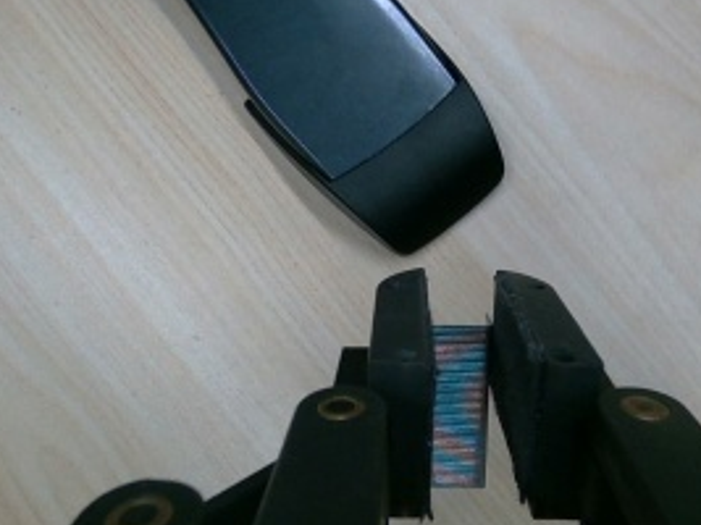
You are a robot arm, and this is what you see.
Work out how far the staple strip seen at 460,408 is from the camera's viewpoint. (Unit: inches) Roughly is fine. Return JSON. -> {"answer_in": 4}
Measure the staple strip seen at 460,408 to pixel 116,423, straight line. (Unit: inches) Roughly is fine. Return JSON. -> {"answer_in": 4}
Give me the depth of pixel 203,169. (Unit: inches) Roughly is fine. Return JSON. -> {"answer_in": 7}
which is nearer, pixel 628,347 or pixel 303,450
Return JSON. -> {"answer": "pixel 303,450"}
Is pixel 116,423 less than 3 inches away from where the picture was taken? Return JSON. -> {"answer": false}
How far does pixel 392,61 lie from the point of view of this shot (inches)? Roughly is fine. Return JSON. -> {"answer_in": 6}
